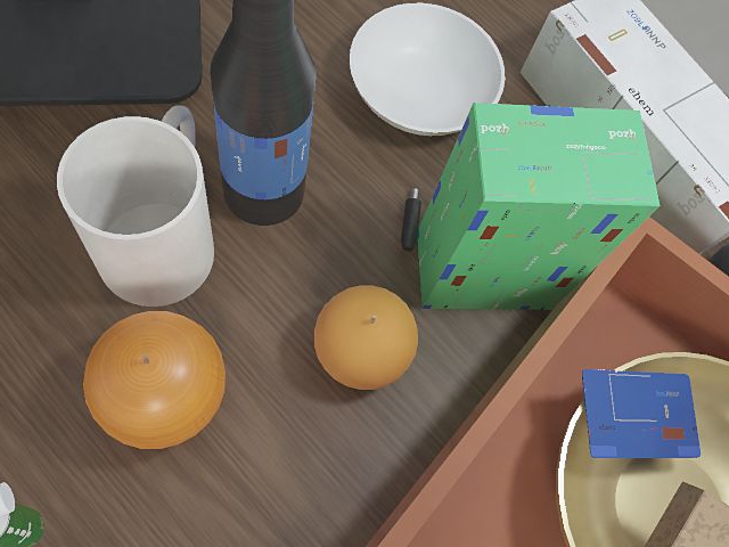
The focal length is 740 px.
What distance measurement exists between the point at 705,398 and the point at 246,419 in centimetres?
31.0

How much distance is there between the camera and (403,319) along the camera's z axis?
0.463 metres

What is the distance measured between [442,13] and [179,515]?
0.423 metres

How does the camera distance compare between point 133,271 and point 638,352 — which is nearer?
point 133,271

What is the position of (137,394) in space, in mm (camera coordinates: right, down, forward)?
(-125, 67, 409)

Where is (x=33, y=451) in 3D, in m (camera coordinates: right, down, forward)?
(-0.205, 0.111, 0.460)

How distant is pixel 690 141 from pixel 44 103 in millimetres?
469

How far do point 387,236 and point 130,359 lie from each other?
0.213 m

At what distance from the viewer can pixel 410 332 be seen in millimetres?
465

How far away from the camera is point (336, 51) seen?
0.607m

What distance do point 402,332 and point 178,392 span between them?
13.9 centimetres

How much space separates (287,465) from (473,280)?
16.9 centimetres

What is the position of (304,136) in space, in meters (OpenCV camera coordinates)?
(-0.037, -0.085, 0.457)

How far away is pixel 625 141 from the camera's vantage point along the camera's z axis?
1.326ft

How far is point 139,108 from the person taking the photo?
0.563 m

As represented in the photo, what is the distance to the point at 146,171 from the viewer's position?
48.9 cm

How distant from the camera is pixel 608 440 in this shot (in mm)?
454

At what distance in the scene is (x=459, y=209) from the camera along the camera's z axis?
0.428 meters

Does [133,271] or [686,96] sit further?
[686,96]

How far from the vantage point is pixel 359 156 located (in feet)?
1.874
